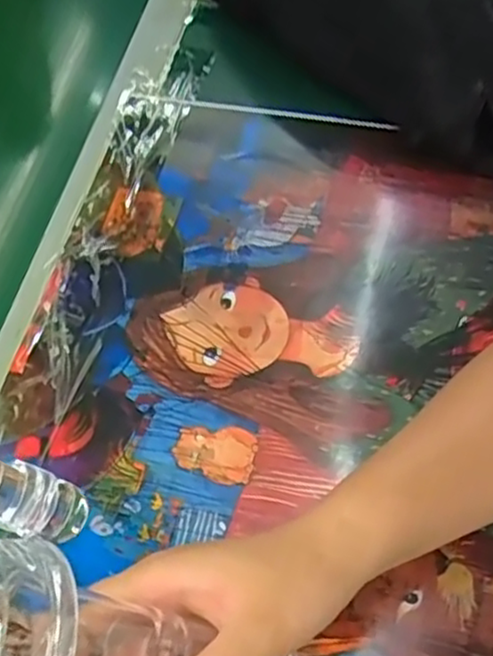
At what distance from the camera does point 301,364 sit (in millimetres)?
441

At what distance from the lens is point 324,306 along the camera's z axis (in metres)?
0.47

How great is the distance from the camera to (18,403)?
448 mm

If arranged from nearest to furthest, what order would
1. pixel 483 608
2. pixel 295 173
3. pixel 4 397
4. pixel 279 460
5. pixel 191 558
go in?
1. pixel 191 558
2. pixel 483 608
3. pixel 279 460
4. pixel 4 397
5. pixel 295 173

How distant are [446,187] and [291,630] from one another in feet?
1.17

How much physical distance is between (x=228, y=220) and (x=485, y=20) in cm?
23.1

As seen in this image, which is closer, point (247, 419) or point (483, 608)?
point (483, 608)

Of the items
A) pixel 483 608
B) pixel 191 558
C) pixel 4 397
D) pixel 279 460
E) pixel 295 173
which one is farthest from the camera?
pixel 295 173

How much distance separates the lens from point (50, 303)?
1.591ft

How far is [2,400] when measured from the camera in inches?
17.87

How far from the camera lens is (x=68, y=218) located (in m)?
0.53

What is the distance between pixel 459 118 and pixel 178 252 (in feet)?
0.70

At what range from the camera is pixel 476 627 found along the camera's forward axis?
0.35 metres

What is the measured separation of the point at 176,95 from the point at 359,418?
0.33m

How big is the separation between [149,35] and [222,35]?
6.4cm

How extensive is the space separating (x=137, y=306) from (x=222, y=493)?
0.15m

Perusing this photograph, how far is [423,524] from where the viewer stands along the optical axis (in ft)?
1.02

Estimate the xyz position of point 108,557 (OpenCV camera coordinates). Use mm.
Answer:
(-79, 130, 384)

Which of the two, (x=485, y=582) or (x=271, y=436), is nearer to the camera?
(x=485, y=582)

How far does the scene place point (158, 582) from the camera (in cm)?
26.0

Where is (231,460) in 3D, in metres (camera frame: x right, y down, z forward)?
(-0.009, 0.080, 0.413)

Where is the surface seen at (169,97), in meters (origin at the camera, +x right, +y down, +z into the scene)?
(-0.061, -0.182, 0.598)

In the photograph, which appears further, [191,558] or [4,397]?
[4,397]
